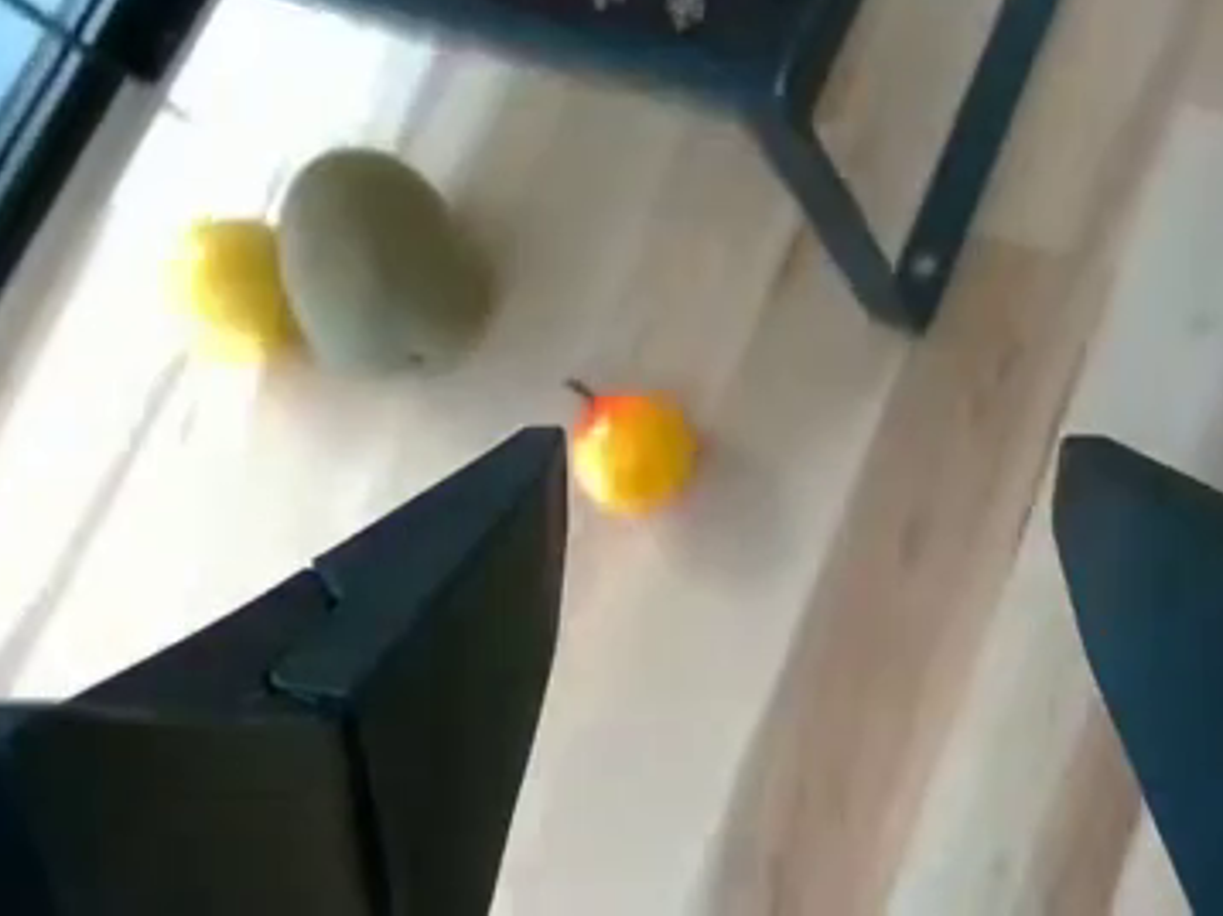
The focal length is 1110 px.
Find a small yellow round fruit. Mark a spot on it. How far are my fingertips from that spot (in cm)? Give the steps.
Where the fingertips would meet: at (813, 503), depth ≈ 11.0 cm
Small yellow round fruit: at (234, 285), depth ≈ 32.6 cm
Forward = object depth - fingertip depth = 32.6 - 11.0 = 21.6 cm
Right of the fingertips ≈ -15.1 cm
Down from the fingertips ≈ -2.6 cm
Total distance = √(forward² + right² + down²) = √(21.6² + (-15.1)² + (-2.6)²) = 26.5 cm
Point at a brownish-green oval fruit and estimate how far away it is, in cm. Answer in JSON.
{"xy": [380, 258], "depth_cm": 30.3}
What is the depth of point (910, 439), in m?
0.29
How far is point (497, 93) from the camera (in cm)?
36.4
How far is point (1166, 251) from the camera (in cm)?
28.5
